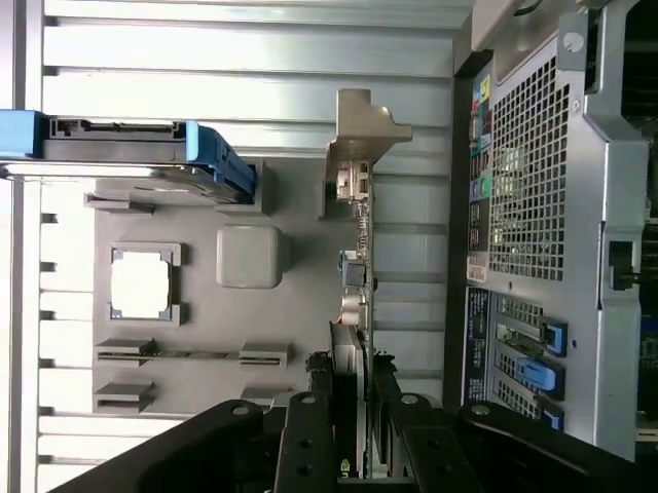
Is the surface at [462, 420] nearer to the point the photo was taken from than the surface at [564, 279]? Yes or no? yes
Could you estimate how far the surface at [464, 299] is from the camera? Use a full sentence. The range from the camera to the surface at [464, 299] is 12.2 inches.
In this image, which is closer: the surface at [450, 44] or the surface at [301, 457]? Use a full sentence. Of the surface at [450, 44] and the surface at [301, 457], nearest the camera position is the surface at [301, 457].
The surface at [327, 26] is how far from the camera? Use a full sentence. The surface at [327, 26] has a depth from the camera of 12.8 inches.
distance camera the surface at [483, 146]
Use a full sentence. The surface at [483, 146] appears at a camera distance of 11.2 inches.
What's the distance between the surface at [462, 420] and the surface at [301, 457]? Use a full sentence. The segment joining the surface at [462, 420] and the surface at [301, 457] has a length of 1.7 inches.
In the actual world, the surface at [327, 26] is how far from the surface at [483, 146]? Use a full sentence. The segment joining the surface at [327, 26] and the surface at [483, 146] has a length of 6.3 inches.
